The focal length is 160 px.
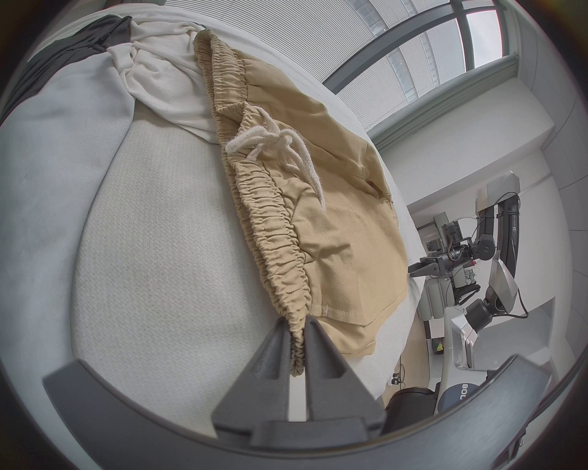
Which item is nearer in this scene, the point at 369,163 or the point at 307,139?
the point at 307,139

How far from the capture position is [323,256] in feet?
0.354

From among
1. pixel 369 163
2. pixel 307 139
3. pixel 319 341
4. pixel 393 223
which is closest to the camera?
pixel 319 341

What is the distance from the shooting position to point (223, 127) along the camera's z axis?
0.105 meters

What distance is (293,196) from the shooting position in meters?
0.112

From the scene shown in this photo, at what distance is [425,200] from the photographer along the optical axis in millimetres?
1587

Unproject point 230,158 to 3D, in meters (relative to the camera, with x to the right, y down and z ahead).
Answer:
(-0.043, -0.053, 0.098)

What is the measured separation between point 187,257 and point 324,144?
175mm

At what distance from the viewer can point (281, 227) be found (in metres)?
0.097

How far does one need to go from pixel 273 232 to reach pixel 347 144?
0.514ft

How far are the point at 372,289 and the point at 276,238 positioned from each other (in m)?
0.154

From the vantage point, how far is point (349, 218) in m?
0.204

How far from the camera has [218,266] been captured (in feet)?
0.278

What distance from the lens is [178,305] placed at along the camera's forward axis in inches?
2.48

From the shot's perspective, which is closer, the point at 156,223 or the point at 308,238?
the point at 156,223

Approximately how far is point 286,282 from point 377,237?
21.8 cm

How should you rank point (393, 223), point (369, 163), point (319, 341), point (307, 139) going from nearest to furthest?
point (319, 341) < point (307, 139) < point (369, 163) < point (393, 223)

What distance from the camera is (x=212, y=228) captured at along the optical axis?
91mm

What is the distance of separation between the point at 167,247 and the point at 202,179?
5.3 cm

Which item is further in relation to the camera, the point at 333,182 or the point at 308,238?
the point at 333,182

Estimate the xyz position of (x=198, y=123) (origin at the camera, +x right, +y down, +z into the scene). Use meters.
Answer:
(-0.079, -0.094, 0.103)

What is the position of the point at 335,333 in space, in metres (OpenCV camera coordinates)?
(0.030, 0.069, 0.099)

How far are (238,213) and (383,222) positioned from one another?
27.8cm
